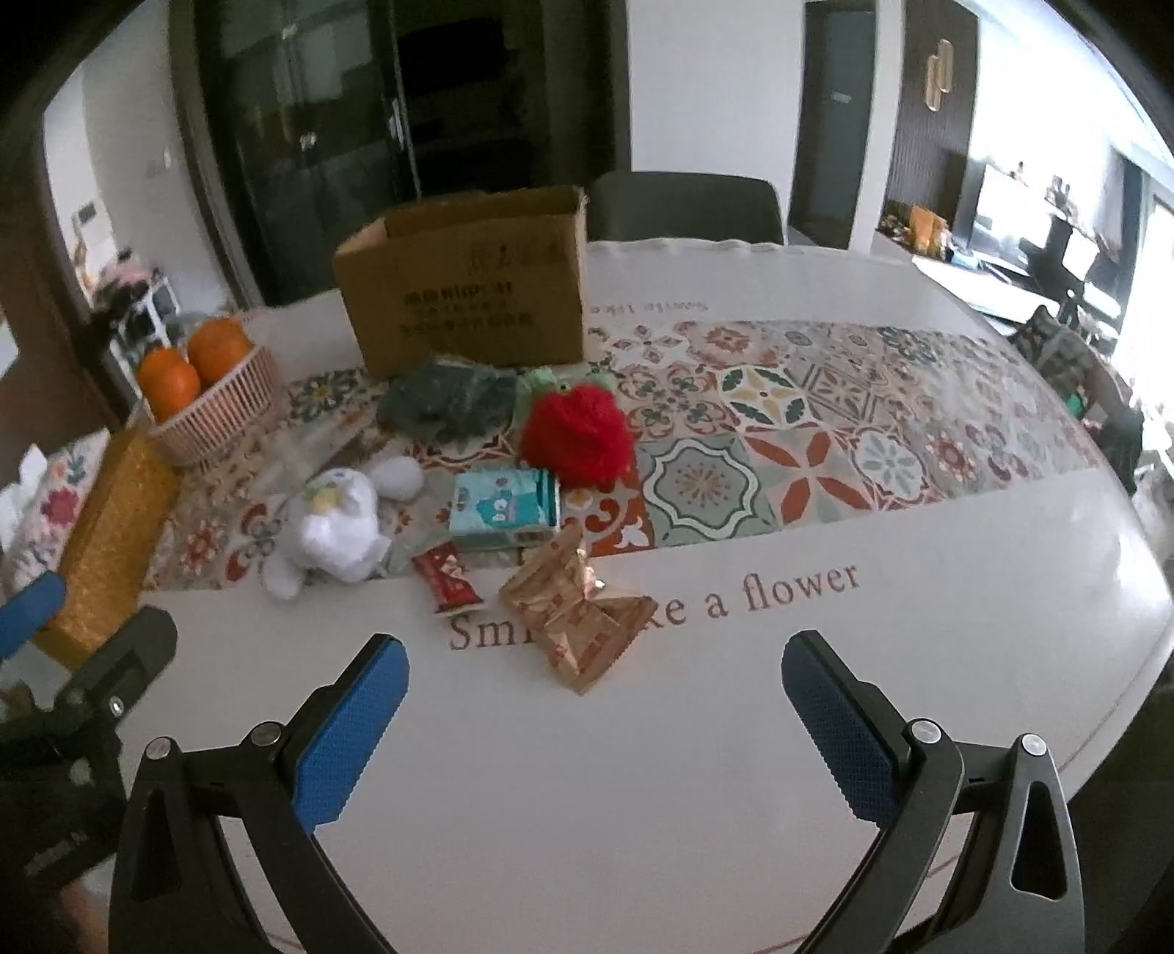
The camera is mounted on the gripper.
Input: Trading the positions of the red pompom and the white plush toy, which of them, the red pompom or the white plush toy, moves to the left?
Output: the red pompom
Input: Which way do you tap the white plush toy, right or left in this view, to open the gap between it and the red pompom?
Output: left
